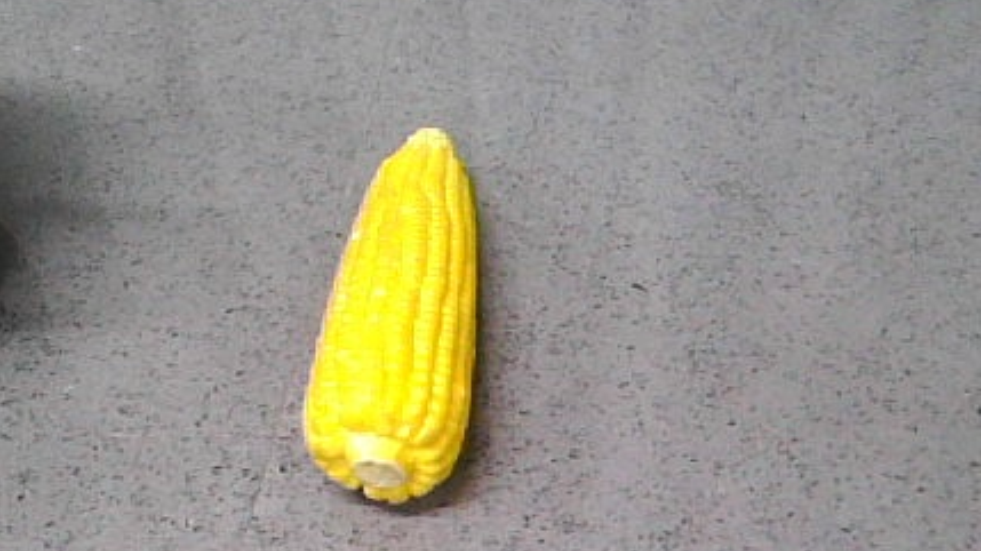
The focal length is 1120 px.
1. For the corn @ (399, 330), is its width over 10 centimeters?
no
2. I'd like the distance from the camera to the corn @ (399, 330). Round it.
about 35 centimeters
